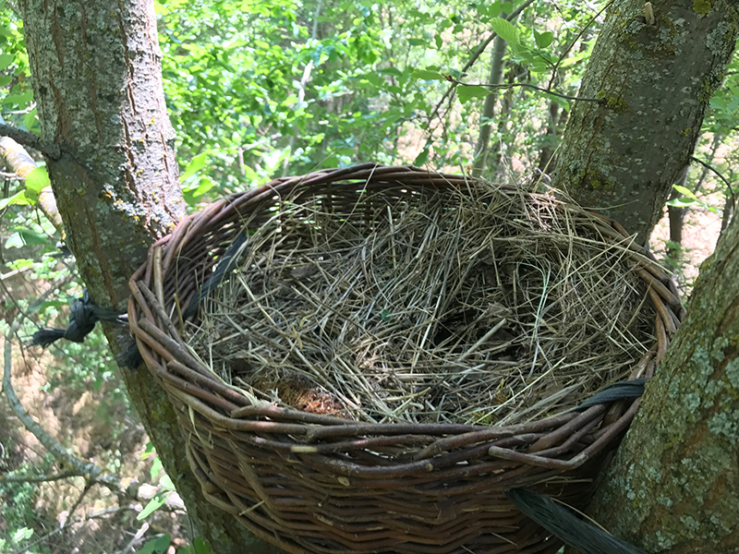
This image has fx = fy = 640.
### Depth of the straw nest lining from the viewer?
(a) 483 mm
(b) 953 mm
a

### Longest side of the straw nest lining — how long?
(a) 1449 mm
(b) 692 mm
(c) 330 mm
c

